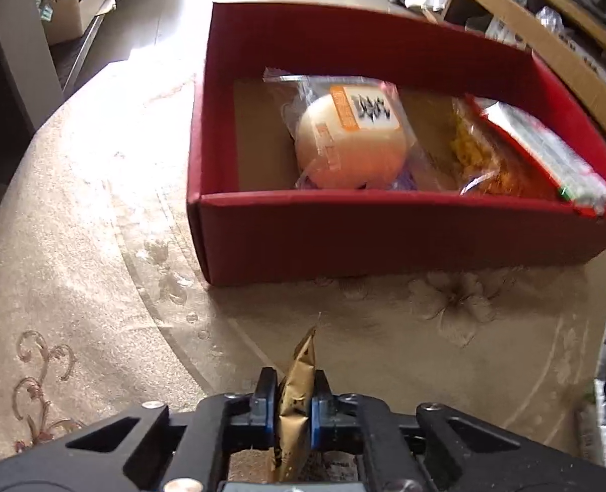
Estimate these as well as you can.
Which is more close to camera, the surface at (x=513, y=214) or the surface at (x=233, y=433)? Use a full sentence. Looking at the surface at (x=513, y=214) and the surface at (x=233, y=433), what sits nearer the lens is the surface at (x=233, y=433).
please estimate depth for the surface at (x=366, y=219)
Answer in inches. Use a full sentence. The z-distance from the camera to the surface at (x=366, y=219) is 5.7 inches.
For the surface at (x=403, y=280) and the surface at (x=207, y=101), whose distance to the camera is larger? Use a full sentence. Seen from the camera, of the surface at (x=403, y=280) and the surface at (x=207, y=101) the further one is the surface at (x=403, y=280).
